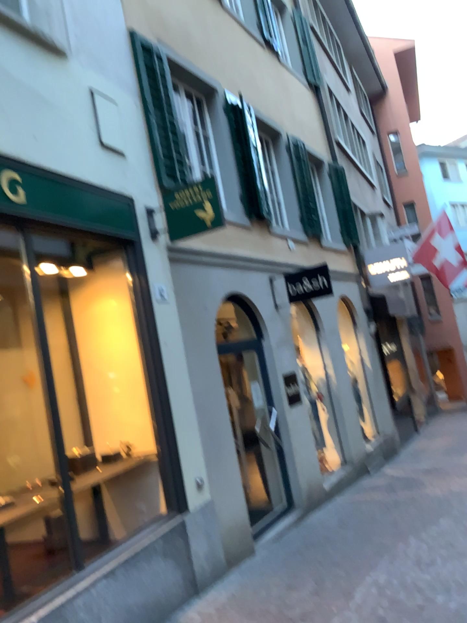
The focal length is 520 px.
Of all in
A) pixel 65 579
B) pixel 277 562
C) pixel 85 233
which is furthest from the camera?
pixel 277 562

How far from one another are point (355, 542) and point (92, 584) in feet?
7.74

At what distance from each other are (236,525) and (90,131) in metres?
3.68

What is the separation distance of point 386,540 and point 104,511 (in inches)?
94.8

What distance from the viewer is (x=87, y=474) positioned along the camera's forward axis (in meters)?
3.90

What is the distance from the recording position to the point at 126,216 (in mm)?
4367

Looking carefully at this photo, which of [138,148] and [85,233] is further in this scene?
[138,148]

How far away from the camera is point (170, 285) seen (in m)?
4.79

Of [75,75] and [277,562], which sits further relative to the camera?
[277,562]

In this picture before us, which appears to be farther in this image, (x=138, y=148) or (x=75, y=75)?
(x=138, y=148)

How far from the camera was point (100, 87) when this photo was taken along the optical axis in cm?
439

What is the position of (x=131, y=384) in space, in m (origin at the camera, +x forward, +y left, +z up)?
(4.42, 0.86, -0.68)

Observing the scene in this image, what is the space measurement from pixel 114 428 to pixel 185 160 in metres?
2.45

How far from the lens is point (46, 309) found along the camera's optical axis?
468cm

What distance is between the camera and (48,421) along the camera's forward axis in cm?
332

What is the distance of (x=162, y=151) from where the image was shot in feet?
15.4

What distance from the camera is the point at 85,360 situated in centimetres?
457

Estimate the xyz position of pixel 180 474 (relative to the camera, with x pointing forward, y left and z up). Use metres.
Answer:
(4.31, 0.43, -1.41)

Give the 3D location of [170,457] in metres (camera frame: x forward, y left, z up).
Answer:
(4.29, 0.51, -1.26)

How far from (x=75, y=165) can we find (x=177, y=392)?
2030 millimetres

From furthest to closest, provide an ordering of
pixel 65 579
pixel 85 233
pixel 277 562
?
pixel 277 562 > pixel 85 233 > pixel 65 579

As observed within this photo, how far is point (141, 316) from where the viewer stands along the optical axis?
442cm

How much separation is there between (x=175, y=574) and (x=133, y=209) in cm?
294
